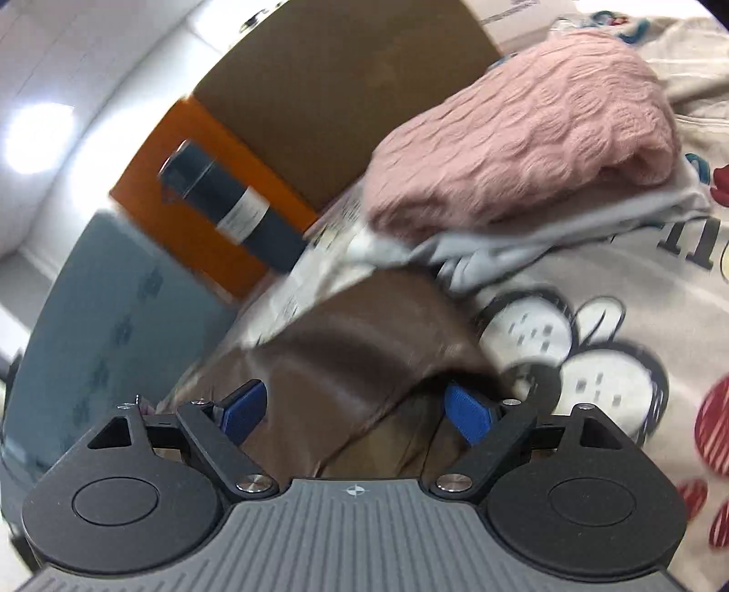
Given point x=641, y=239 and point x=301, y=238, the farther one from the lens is point x=301, y=238.
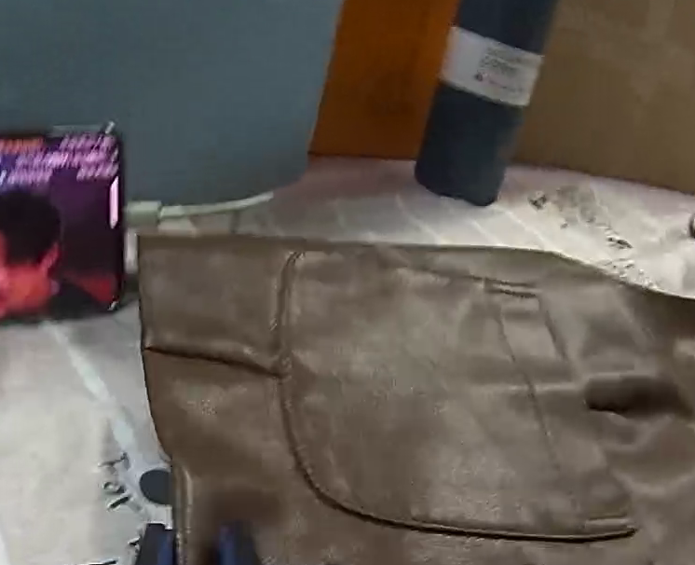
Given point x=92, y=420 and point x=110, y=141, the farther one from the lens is point x=110, y=141.
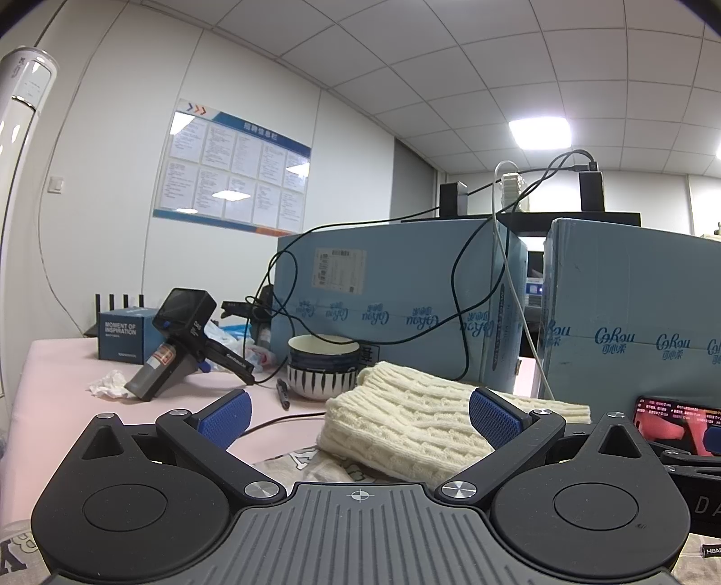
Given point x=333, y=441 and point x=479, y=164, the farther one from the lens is point x=479, y=164.
